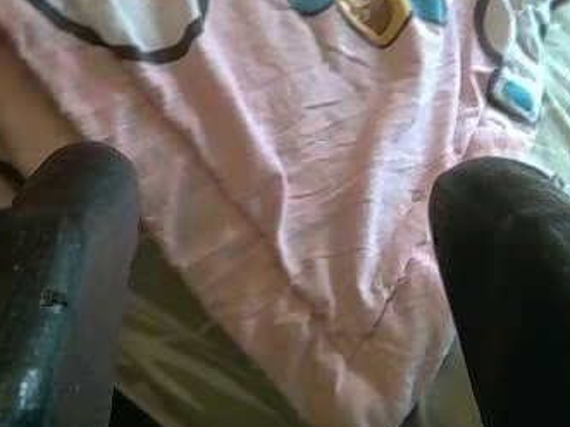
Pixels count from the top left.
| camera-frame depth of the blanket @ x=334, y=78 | 0.503 m |
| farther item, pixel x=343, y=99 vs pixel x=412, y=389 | Pixel x=343, y=99 |
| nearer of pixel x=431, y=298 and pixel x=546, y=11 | Pixel x=431, y=298 |
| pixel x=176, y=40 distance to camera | 0.460 m |
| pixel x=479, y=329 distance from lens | 0.094 m |
